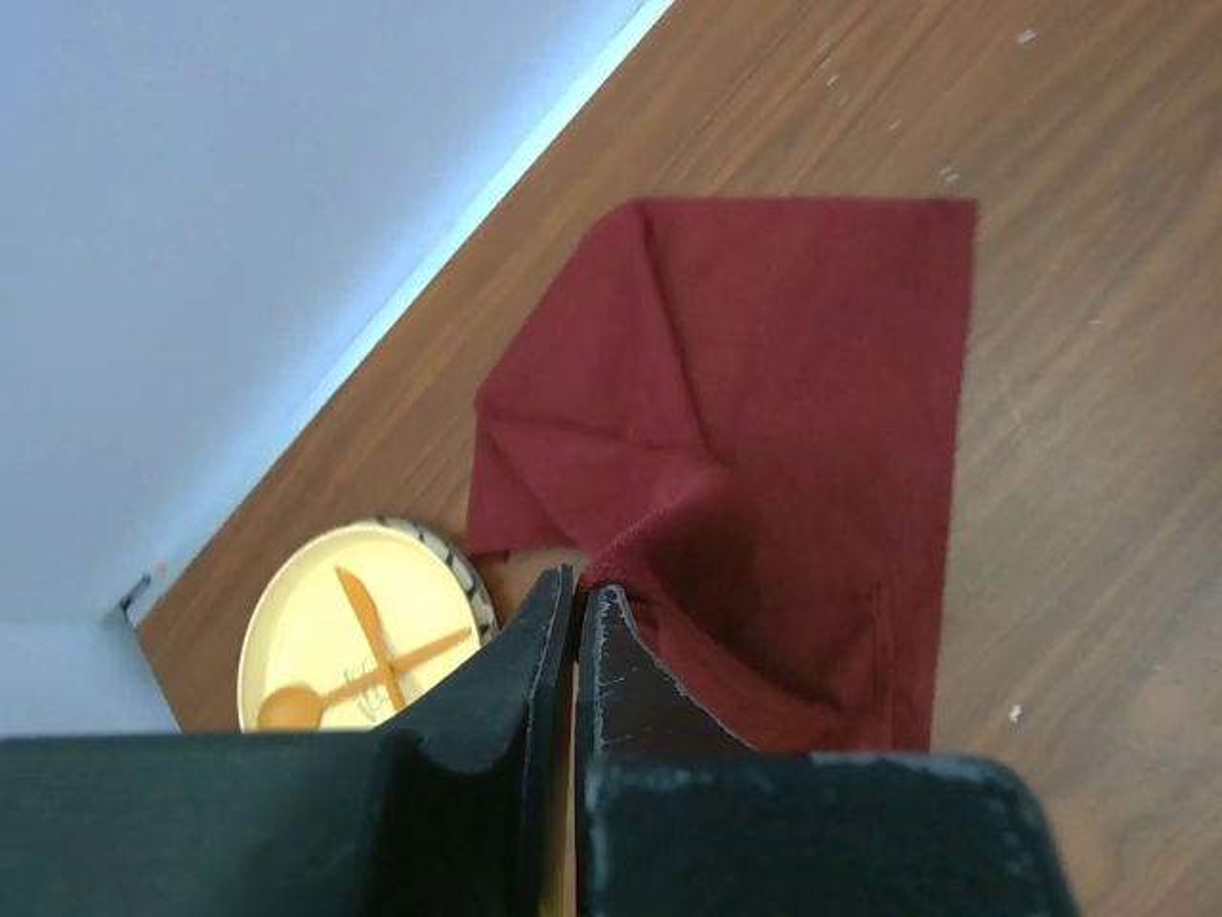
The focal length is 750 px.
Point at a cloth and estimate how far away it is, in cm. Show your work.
Pixel: (718, 409)
Opposite edges: (478, 440), (951, 484)
Apparent size = sqrt((951 - 478)^2 + (484 - 440)^2) = 475 px
Real size: about 30.5 cm
Depth = focal length * real size / apparent size = 750 * 30.5 / 475 = 48.2 cm
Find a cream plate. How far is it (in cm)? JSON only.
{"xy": [302, 631], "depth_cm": 53.4}
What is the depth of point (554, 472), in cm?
49.5
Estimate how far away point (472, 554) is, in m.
0.509
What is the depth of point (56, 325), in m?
0.447
